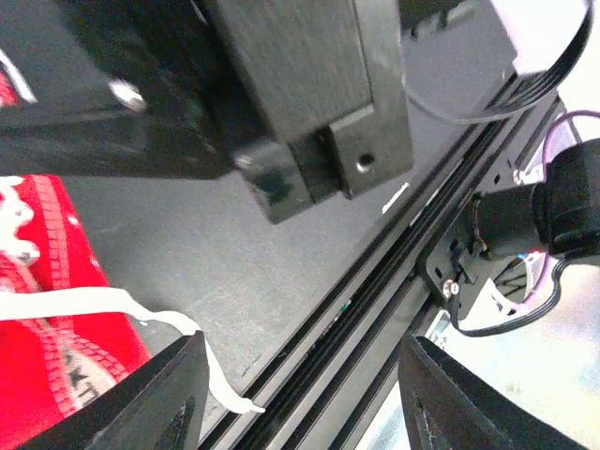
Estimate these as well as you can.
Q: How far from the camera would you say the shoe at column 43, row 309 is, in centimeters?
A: 12 cm or so.
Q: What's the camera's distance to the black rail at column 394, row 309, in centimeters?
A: About 29 cm from the camera.
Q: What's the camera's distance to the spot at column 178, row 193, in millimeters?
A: 217 mm.
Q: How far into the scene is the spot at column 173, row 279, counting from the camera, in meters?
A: The depth is 0.21 m.
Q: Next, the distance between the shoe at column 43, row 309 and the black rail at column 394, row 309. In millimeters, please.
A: It's about 239 mm.
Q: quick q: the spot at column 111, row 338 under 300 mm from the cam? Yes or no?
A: Yes.
